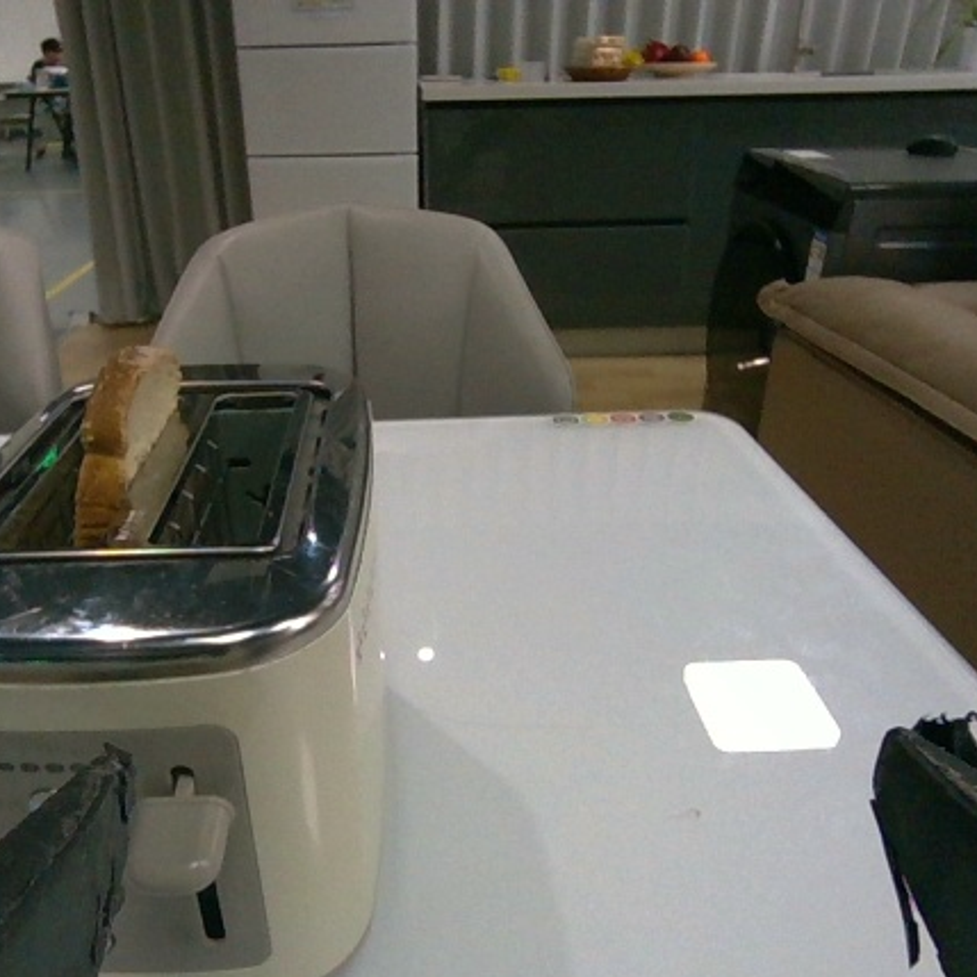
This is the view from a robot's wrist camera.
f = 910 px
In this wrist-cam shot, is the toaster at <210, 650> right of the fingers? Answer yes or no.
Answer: no
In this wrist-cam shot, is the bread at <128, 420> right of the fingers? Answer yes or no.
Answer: no
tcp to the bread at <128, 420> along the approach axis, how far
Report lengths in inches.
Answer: 9.2 in
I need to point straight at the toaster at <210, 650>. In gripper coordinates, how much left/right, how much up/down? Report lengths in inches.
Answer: 2.3 in left, 3.0 in down
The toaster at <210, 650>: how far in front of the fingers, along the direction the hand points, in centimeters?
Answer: 12.6 cm
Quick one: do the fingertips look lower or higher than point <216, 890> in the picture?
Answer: higher
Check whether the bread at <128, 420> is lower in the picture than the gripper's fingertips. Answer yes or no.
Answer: no
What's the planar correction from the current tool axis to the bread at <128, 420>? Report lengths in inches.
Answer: 4.1 in left, 2.0 in down
